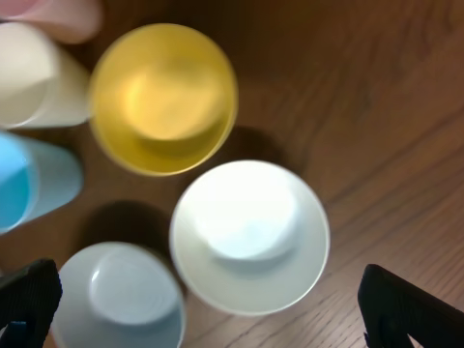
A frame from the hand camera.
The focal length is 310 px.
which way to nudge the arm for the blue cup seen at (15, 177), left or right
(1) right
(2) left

(2) left

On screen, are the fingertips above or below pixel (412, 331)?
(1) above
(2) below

(1) above

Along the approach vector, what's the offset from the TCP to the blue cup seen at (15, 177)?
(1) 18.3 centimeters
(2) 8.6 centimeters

(1) 18.3 centimeters

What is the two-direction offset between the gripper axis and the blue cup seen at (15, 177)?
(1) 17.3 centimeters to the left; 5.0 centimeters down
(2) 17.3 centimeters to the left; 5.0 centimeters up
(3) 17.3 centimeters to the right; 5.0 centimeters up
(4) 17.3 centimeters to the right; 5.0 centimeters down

(1) 17.3 centimeters to the left; 5.0 centimeters down

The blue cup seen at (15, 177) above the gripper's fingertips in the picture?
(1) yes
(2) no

(1) yes

